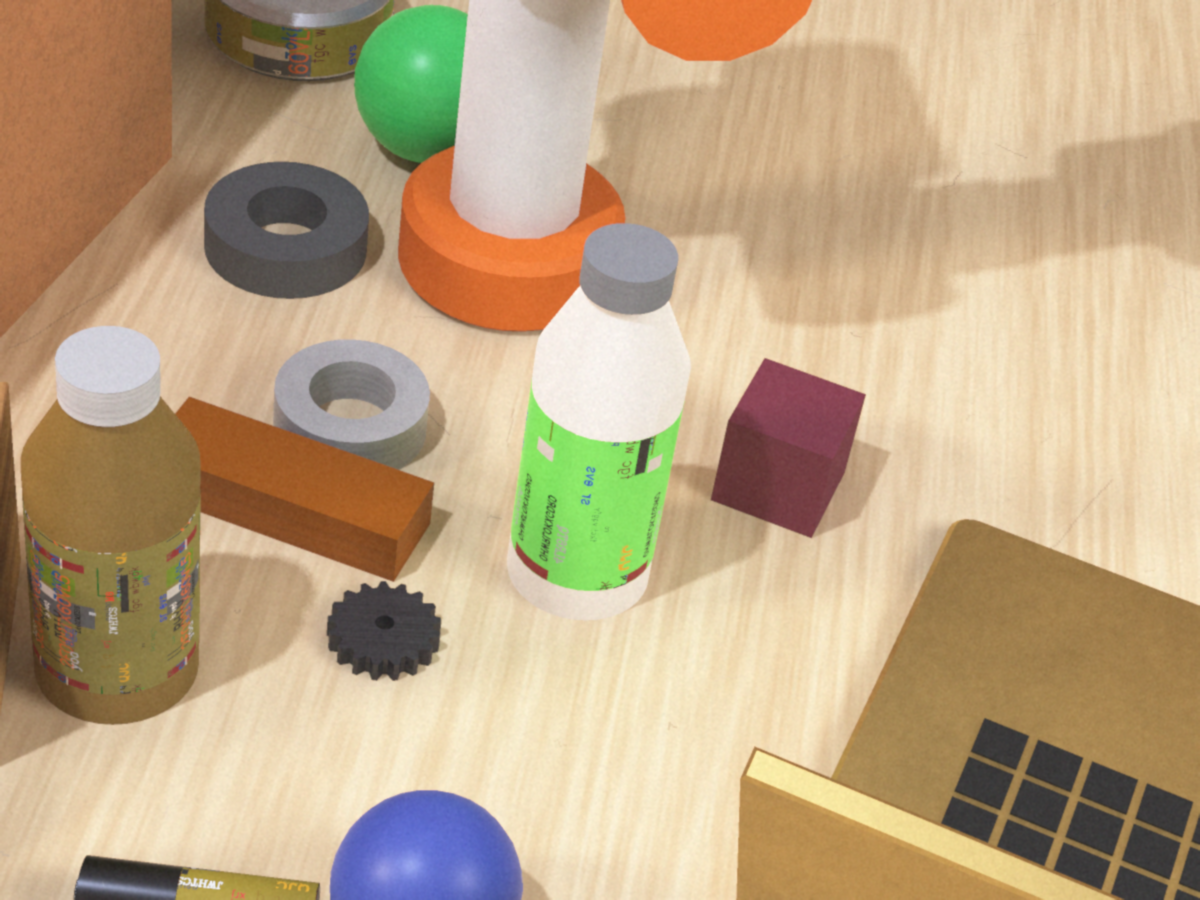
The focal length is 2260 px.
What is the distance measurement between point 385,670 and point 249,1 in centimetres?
36.2

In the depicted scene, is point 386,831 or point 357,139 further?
point 357,139

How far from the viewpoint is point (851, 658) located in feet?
2.60

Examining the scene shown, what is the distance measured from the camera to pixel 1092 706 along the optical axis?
77.4 cm

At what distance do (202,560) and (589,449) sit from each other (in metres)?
0.15

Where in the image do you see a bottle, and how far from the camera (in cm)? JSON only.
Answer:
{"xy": [112, 535], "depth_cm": 67.2}

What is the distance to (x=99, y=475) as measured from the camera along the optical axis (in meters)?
0.66

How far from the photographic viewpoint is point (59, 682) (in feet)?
2.37

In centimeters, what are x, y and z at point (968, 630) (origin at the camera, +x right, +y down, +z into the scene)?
(12.9, 6.3, 79.3)

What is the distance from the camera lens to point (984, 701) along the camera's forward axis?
769 millimetres

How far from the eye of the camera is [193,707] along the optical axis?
0.74 m

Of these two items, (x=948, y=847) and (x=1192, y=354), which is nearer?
(x=948, y=847)

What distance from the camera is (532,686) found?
0.77 meters

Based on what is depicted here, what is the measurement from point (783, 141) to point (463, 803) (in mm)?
452

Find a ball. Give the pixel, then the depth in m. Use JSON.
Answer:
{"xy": [413, 80], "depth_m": 0.927}

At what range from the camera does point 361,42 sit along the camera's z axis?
1004 millimetres

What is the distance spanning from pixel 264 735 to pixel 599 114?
38.9cm

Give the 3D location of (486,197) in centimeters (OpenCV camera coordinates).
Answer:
(-4.4, -9.8, 87.7)
